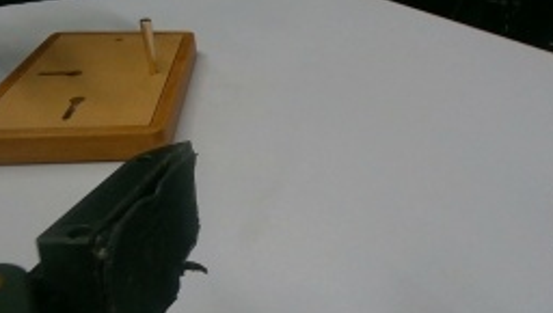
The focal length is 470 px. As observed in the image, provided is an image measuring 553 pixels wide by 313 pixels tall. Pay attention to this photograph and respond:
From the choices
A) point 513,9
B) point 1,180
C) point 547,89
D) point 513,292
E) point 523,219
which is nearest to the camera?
point 513,292

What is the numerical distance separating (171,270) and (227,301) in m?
0.13

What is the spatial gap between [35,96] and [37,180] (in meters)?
0.07

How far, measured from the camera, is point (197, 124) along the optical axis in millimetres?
339

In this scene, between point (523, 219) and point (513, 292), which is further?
point (523, 219)

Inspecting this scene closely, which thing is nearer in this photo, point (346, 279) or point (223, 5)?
point (346, 279)

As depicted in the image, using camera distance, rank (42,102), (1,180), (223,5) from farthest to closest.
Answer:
(223,5) → (42,102) → (1,180)

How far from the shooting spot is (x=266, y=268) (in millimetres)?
228

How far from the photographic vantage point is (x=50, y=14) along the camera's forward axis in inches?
21.01

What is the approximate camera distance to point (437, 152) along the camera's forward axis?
0.998ft

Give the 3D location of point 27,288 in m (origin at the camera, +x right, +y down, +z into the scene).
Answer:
(-0.033, 0.017, 0.066)

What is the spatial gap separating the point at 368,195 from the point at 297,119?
95 millimetres

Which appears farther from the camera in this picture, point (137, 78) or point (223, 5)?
point (223, 5)

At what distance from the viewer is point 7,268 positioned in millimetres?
70

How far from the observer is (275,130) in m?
0.33

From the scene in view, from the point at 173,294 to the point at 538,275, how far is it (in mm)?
197

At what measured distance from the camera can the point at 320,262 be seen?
22.9cm

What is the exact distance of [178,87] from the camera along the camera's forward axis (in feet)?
1.14

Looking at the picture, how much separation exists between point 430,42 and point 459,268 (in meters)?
0.31

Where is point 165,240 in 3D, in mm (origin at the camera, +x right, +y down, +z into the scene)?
(-19, 15, 85)

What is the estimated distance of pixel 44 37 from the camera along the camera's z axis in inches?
18.67

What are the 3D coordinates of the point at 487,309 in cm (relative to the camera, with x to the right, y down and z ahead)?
(9.5, 6.9, 20.2)

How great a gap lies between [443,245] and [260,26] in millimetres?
338
